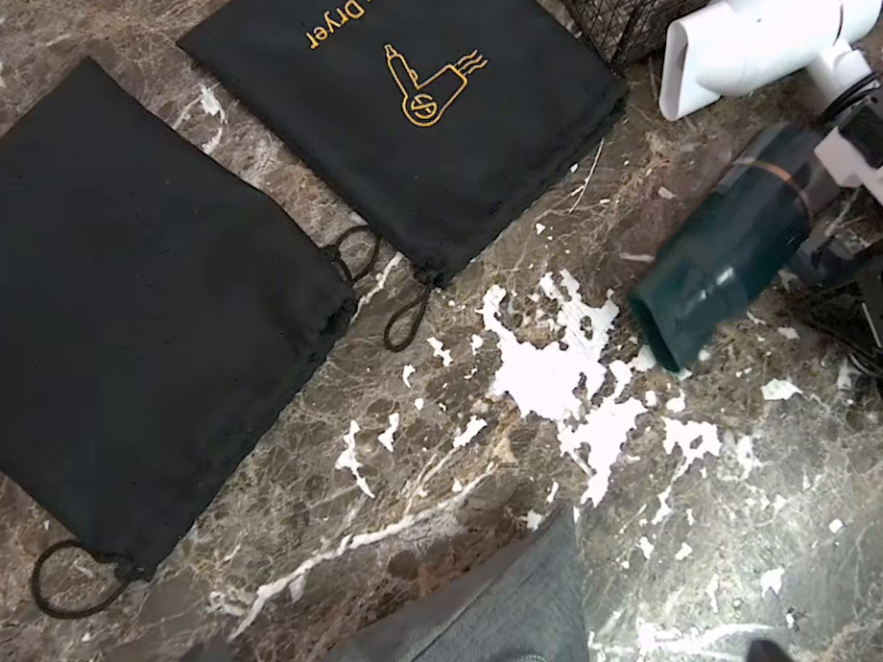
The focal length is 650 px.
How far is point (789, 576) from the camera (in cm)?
39.2
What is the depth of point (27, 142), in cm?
40.3
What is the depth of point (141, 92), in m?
0.438
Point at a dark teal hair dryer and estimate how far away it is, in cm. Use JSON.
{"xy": [747, 228], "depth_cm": 38.3}
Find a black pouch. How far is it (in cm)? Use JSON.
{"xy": [94, 304], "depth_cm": 38.0}
